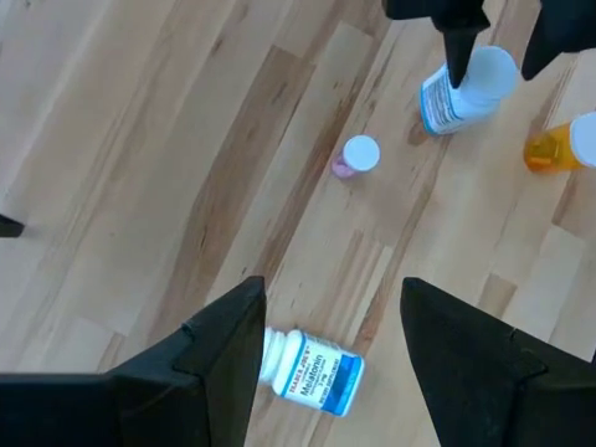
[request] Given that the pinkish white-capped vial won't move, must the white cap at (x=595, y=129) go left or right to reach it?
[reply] Left.
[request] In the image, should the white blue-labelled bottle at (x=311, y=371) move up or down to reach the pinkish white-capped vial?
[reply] Up.
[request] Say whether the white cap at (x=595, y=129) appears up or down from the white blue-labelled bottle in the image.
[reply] Up.
